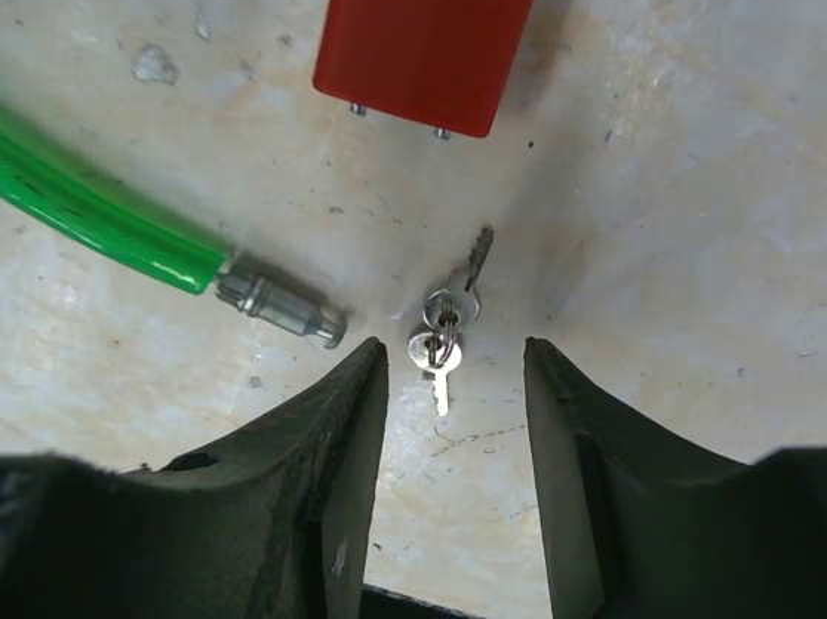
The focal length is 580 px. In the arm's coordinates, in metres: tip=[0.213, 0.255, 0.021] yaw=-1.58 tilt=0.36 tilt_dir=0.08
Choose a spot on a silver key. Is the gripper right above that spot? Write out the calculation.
Silver key: pixel (420, 345)
Going straight down, the gripper lands at: (461, 329)
Gap right in the picture: about -0.012 m
Gap up in the picture: about -0.006 m
Picture right, in the arm's axes = (cos(yaw), sin(yaw)) = (cos(-1.58), sin(-1.58)) = (-0.009, -1.000)
Picture up, in the arm's axes = (-sin(yaw), cos(yaw)) = (1.000, -0.009)
Move = gap right * picture right + gap up * picture up = -0.012 * (-0.009, -1.000) + (-0.006) * (1.000, -0.009) = (-0.006, 0.012) m
Target = tip + move = (0.213, 0.255) + (-0.006, 0.012) = (0.207, 0.267) m
Length of the move = sqrt((-0.006)^2 + 0.012^2) = 0.013 m
Lined up (within 0.02 m)? 0.013 < 0.02, so yes
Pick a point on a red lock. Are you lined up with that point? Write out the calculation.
Red lock: pixel (430, 5)
Going straight down, the gripper lands at: (461, 329)
Gap right in the picture: about -0.004 m
Gap up in the picture: about 0.082 m
Picture right, in the arm's axes = (cos(yaw), sin(yaw)) = (cos(-1.58), sin(-1.58)) = (-0.009, -1.000)
Picture up, in the arm's axes = (-sin(yaw), cos(yaw)) = (1.000, -0.009)
Move = gap right * picture right + gap up * picture up = -0.004 * (-0.009, -1.000) + 0.082 * (1.000, -0.009) = (0.082, 0.003) m
Target = tip + move = (0.213, 0.255) + (0.082, 0.003) = (0.295, 0.258) m
Length of the move = sqrt(0.082^2 + 0.003^2) = 0.082 m
Lined up (within 0.02 m)? 0.082 >= 0.02, so no
